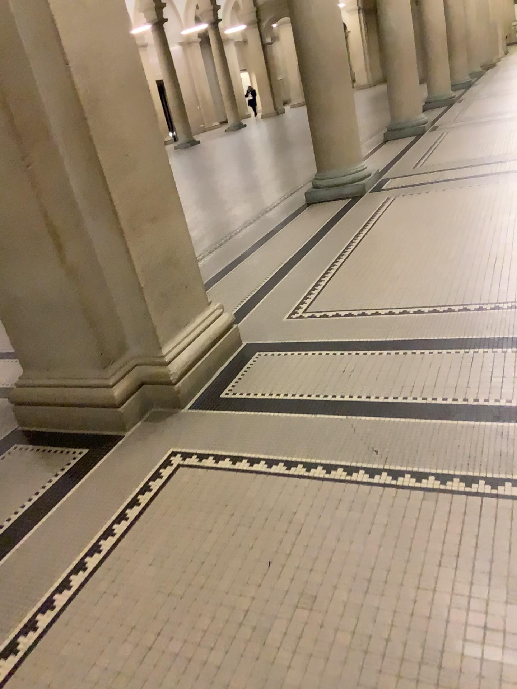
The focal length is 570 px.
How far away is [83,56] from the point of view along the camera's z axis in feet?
7.86

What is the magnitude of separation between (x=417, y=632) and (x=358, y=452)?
0.82 meters

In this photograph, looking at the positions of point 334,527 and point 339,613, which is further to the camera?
point 334,527

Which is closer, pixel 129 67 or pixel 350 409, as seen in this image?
pixel 350 409

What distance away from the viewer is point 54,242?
2.56m

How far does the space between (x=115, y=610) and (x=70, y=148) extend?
187cm

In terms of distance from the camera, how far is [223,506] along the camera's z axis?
207 centimetres

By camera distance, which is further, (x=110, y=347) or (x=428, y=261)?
(x=428, y=261)

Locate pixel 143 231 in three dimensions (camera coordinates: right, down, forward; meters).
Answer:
(-0.55, -0.51, 2.74)

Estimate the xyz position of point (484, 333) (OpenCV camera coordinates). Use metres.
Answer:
(1.11, -0.02, 2.79)

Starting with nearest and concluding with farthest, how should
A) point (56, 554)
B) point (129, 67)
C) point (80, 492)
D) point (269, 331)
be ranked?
point (56, 554), point (80, 492), point (129, 67), point (269, 331)

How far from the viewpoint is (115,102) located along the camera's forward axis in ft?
8.43

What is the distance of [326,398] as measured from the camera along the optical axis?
2.60 meters

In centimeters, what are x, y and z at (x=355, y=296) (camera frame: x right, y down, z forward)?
(63, -26, 366)

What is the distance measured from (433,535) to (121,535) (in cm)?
107

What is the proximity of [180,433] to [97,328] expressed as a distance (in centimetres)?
65

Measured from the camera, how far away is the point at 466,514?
1.77 metres

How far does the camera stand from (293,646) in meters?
1.49

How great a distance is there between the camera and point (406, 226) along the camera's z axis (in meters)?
4.87

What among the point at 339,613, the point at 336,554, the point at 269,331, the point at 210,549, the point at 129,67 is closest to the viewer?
the point at 339,613

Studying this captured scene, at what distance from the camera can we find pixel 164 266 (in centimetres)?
292

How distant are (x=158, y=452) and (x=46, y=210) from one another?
1.17 meters

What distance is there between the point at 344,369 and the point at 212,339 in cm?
79
